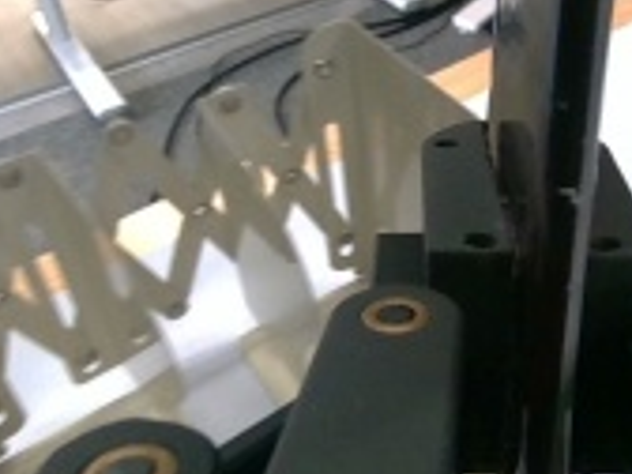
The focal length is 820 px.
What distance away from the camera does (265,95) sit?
6.003ft

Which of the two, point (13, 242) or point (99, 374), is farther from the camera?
point (99, 374)

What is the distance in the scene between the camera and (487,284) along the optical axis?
0.270ft

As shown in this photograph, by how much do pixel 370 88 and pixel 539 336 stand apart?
31.3 centimetres

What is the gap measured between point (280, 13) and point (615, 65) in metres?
1.567

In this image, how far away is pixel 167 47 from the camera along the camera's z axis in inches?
79.15

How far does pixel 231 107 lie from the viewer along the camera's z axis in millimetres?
374

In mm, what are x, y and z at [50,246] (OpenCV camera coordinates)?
(-111, 3, 372)

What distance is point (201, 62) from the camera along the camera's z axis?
1953 millimetres

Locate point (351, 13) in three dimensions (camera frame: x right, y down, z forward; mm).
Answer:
(94, -569, 2065)

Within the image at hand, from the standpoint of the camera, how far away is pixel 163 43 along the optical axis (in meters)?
2.021

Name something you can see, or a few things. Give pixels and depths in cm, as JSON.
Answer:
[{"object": "white zigzag rack", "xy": [110, 242], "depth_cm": 38.8}]

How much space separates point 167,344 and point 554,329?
394 mm

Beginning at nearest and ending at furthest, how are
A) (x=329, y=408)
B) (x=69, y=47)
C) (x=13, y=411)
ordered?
(x=329, y=408)
(x=13, y=411)
(x=69, y=47)

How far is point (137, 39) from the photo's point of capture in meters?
2.050

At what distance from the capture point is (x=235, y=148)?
0.378 m

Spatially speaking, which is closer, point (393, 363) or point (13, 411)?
point (393, 363)

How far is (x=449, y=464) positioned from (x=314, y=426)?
0.43 inches
